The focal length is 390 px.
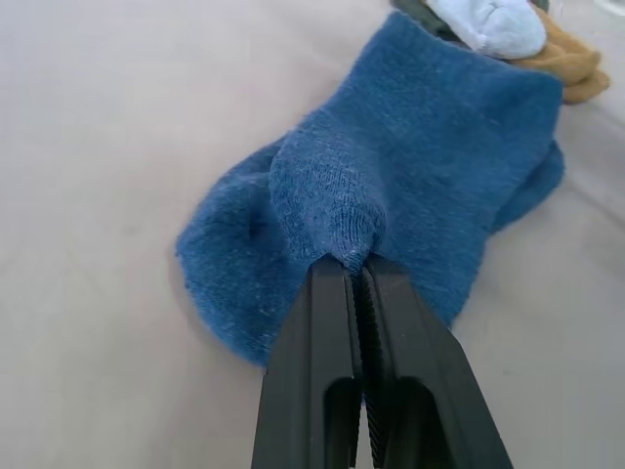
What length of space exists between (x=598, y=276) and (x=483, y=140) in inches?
3.03

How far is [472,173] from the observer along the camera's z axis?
0.537 ft

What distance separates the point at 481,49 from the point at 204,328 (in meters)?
0.227

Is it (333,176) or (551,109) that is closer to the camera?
(333,176)

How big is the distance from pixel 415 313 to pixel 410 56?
5.54 inches

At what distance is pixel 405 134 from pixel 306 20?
0.118 m

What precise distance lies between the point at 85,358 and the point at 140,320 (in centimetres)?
1.6

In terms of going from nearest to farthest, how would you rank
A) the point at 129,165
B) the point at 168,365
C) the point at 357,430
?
1. the point at 357,430
2. the point at 168,365
3. the point at 129,165

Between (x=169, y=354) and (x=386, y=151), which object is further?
(x=386, y=151)

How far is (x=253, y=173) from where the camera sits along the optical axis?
13.5 centimetres

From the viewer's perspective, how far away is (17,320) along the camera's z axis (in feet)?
0.329

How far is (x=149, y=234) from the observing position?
122 mm

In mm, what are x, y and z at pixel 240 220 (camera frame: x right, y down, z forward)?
(-22, -5, 120)

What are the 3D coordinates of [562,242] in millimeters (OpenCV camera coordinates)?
(112, 3, 172)

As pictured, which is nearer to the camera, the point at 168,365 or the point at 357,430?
the point at 357,430

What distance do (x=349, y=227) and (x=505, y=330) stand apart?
7.9 centimetres

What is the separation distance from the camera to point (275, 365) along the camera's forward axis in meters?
0.062

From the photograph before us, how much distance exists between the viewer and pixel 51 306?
104 mm

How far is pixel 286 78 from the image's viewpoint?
189 millimetres

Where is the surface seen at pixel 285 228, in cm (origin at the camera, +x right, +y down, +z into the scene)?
(-0.8, -0.2, 11.6)

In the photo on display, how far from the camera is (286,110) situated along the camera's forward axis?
0.173 m

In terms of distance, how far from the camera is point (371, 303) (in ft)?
0.239

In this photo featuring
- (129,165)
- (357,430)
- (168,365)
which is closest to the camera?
(357,430)
